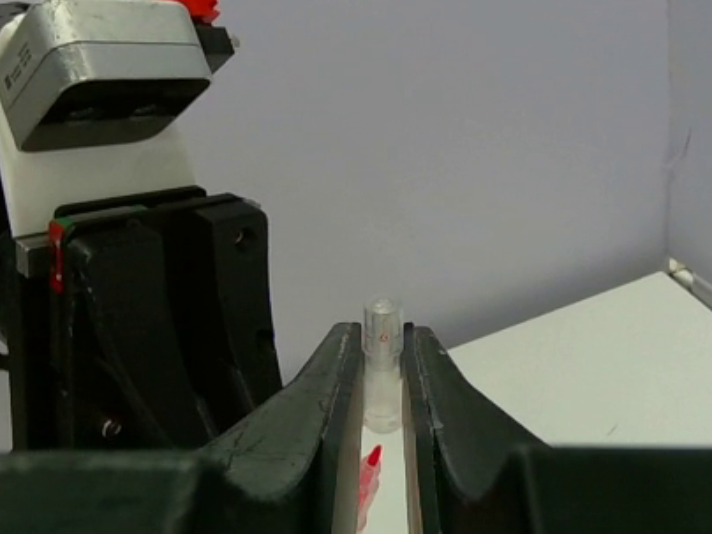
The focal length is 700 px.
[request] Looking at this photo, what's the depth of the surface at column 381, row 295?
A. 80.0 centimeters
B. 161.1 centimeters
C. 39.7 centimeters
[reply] A
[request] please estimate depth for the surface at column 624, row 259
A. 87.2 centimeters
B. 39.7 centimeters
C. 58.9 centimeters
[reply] A
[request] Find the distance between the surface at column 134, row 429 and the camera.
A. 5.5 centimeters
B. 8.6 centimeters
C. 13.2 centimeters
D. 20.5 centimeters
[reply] D
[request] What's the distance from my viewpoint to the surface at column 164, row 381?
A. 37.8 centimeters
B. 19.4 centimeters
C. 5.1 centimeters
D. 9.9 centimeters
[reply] B
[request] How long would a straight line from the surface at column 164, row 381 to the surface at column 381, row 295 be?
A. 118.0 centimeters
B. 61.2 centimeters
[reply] B
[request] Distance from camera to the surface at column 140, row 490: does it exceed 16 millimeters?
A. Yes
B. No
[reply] A
